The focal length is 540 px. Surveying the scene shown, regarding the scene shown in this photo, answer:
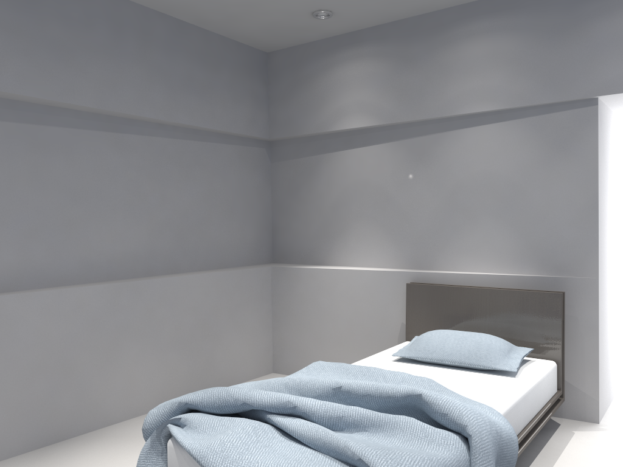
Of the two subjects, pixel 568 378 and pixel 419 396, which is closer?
pixel 419 396

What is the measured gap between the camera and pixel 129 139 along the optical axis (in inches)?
146

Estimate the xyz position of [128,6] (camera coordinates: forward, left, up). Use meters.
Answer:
(3.54, 1.20, 1.49)

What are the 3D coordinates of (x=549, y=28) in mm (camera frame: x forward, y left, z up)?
(3390, -1496, 1286)

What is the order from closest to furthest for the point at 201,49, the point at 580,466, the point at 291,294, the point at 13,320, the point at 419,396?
the point at 419,396
the point at 580,466
the point at 13,320
the point at 201,49
the point at 291,294

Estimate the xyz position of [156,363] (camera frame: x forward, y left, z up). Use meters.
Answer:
(3.68, 1.06, -0.89)

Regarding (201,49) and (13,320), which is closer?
(13,320)

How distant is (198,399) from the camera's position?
223 centimetres

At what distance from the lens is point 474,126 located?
3.74 meters

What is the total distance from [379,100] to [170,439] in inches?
113

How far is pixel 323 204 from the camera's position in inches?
178

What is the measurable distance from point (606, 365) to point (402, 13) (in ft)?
9.12

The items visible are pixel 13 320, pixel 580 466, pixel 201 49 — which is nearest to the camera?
pixel 580 466

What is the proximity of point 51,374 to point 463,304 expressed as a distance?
8.48ft

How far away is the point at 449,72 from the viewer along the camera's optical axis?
3.77 m

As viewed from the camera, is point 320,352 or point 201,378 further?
point 320,352

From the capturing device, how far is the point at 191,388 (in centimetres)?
391

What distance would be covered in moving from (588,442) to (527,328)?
70 centimetres

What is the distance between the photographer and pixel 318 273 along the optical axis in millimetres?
4300

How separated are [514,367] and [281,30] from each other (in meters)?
2.92

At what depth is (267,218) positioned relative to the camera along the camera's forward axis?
4834 mm

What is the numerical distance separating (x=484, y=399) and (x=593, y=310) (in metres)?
1.25

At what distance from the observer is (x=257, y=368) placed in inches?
174
